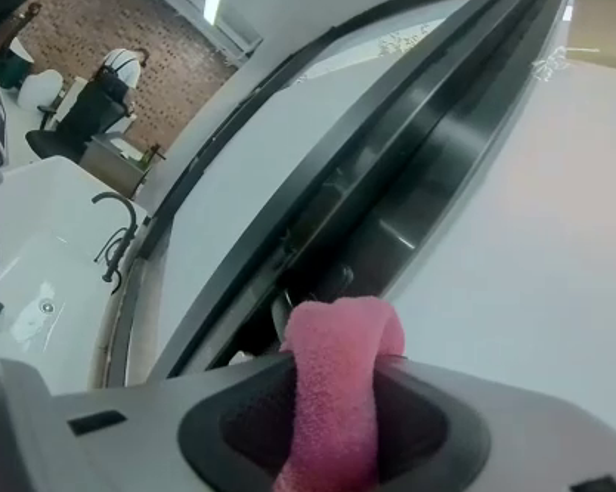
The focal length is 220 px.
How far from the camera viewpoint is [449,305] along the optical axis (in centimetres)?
15.5

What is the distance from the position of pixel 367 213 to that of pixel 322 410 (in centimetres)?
18.0

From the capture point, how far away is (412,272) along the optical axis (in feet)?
0.596

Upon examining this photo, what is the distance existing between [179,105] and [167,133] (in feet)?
1.664

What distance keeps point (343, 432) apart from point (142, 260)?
2124mm

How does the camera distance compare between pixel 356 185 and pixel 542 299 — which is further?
pixel 356 185

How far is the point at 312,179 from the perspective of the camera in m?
0.231

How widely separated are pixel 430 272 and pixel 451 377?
12.3 centimetres

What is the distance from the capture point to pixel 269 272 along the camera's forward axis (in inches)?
8.86

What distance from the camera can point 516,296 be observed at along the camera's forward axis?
4.84 inches

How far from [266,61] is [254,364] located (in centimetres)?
325.6

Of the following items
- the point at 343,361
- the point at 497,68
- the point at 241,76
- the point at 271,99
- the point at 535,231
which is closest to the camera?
the point at 343,361

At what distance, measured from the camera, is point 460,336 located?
140 mm

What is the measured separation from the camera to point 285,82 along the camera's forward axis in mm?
1580

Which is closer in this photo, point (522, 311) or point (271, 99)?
point (522, 311)

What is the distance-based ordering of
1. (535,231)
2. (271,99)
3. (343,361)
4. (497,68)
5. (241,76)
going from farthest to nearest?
(241,76) > (271,99) > (497,68) > (535,231) > (343,361)

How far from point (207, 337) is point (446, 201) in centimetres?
29.3

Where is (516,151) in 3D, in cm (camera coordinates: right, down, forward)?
(20.8, -9.7, 15.9)

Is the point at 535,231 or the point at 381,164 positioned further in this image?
the point at 381,164

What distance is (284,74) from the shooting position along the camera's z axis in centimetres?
156.2

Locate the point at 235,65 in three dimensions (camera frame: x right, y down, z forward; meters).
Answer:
(-1.336, -3.095, 3.219)

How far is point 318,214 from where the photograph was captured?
217 mm

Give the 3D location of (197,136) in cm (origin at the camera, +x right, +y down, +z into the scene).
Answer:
(-130.3, -124.5, 234.5)
